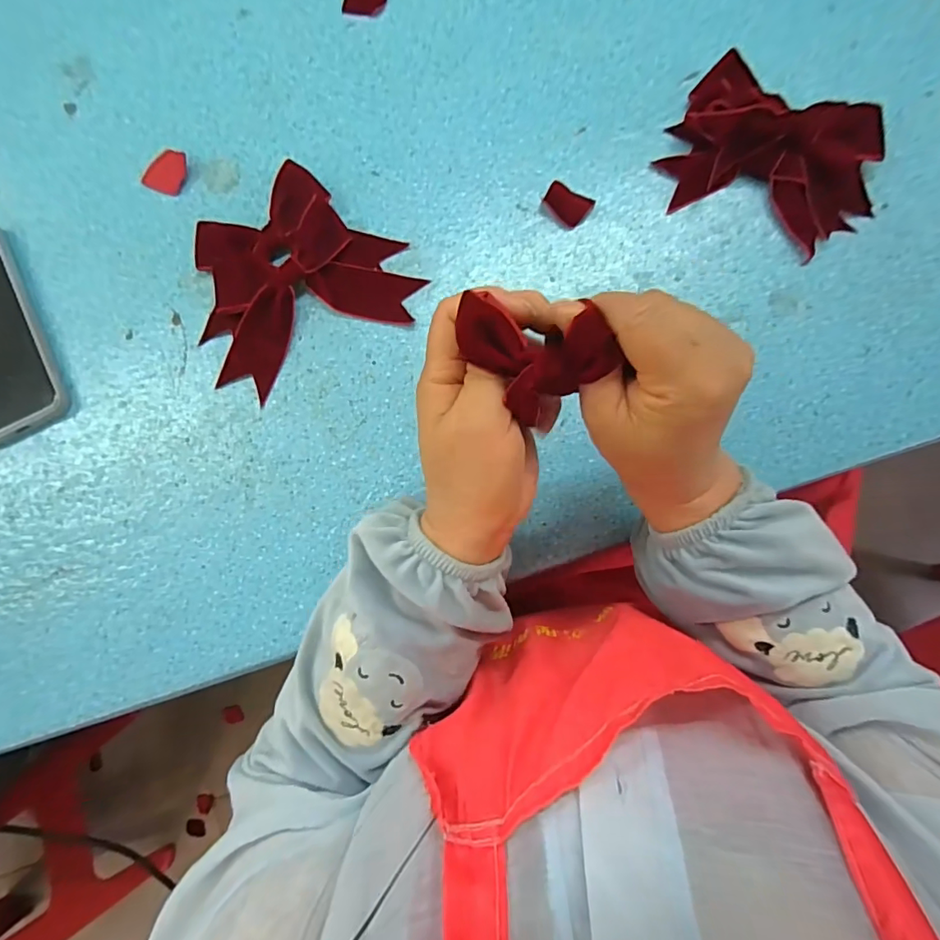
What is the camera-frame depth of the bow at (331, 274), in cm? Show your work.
Edges: (200, 343), (390, 240)
Physical size across the view ≈ 16.0 cm
Size in the image = √((390 − 200)² + (343 − 240)²) = 216 px
Focal length ≈ 510 px
Distance from the camera = focal length × physical size / size in the image = 510 × 16.0 / 216 = 37.8 cm
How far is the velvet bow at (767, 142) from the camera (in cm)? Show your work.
Edges: (665, 131), (873, 213)
Physical size across the view ≈ 15.7 cm
Size in the image = √((873 − 665)² + (213 − 131)²) = 224 px
Distance from the camera = focal length × physical size / size in the image = 510 × 15.7 / 224 = 35.7 cm
